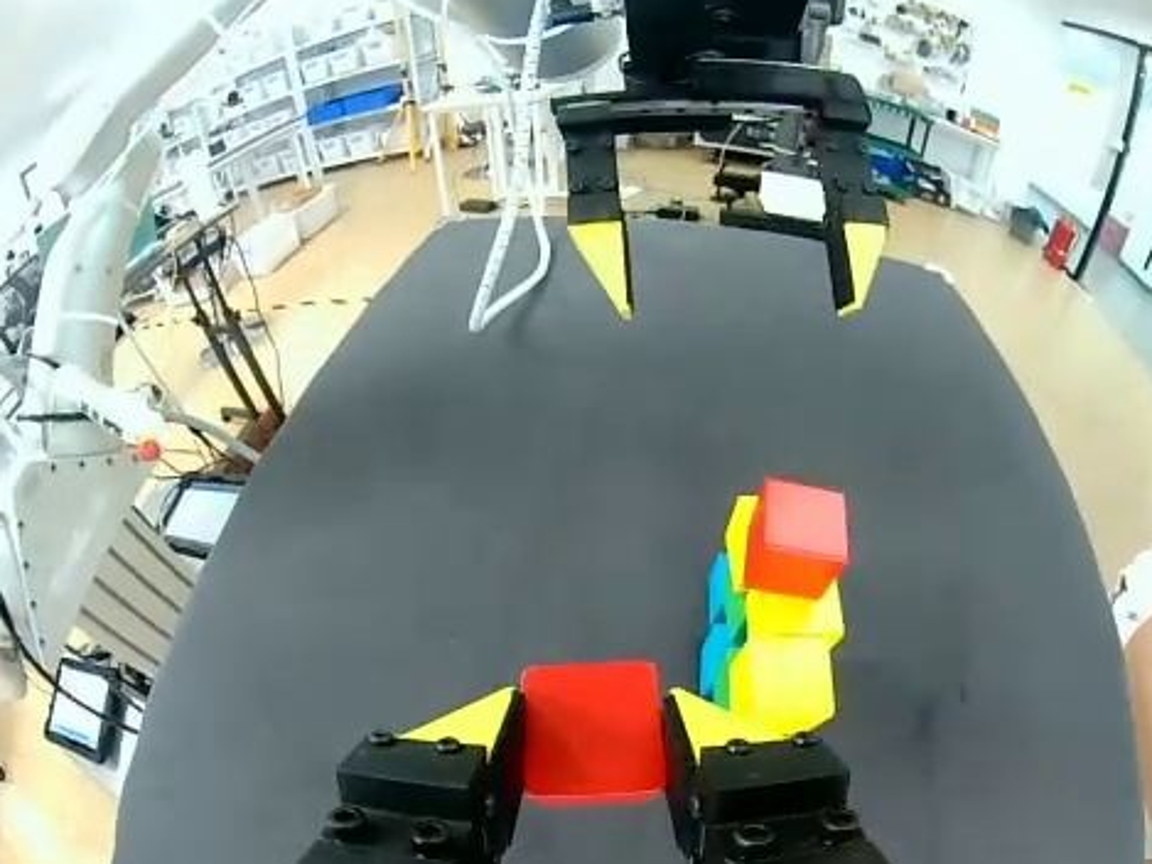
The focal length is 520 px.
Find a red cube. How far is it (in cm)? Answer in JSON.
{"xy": [797, 555], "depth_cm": 16.0}
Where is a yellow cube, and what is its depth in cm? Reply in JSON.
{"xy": [774, 617], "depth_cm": 17.6}
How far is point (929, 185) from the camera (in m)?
2.949
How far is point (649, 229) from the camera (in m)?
0.551
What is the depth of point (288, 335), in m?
1.766
